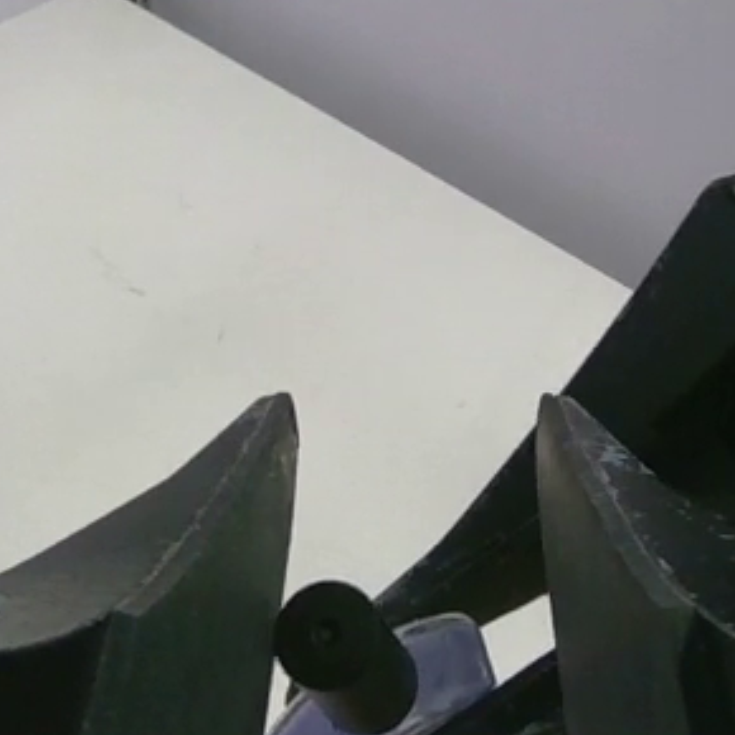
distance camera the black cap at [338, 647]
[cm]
The depth is 13.3 cm.
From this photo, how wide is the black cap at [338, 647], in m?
Looks like 0.014 m.
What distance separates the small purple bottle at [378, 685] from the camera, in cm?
The depth is 14.0 cm.
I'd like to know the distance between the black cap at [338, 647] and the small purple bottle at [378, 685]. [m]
roughly 0.012 m
